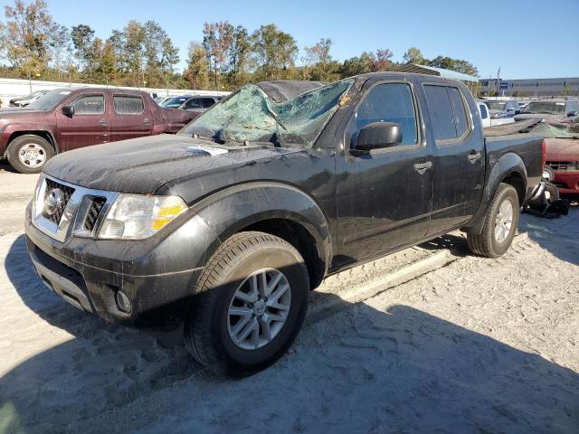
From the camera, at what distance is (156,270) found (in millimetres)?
2283

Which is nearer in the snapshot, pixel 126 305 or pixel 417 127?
pixel 126 305

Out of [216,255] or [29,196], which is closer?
[216,255]

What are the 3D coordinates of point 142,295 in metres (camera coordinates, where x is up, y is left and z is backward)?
(-0.40, 0.76, -2.30)

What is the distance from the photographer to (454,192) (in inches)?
160

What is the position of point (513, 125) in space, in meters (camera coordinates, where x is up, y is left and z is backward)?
(1.36, -3.32, -6.64)

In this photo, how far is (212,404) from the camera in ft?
8.17

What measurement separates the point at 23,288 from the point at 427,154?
3638mm

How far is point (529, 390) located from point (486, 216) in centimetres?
232

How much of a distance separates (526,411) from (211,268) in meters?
1.91

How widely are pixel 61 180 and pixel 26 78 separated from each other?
130 ft

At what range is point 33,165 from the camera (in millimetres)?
9438

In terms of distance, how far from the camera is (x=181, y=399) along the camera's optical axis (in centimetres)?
254

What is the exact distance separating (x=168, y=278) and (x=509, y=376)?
2.17m

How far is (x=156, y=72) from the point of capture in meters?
45.4

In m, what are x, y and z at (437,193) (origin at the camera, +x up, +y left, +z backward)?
(0.20, -1.27, -3.86)

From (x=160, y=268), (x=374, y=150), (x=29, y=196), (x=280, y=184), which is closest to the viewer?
(x=160, y=268)

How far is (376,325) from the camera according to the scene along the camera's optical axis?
3.39m

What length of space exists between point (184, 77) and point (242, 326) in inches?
1854

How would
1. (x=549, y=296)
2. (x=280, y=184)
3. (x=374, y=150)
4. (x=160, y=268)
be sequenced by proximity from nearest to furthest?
(x=160, y=268)
(x=280, y=184)
(x=374, y=150)
(x=549, y=296)

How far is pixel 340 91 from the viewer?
3.40 meters

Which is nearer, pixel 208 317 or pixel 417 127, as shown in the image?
pixel 208 317

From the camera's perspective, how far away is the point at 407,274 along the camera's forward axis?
4.47m
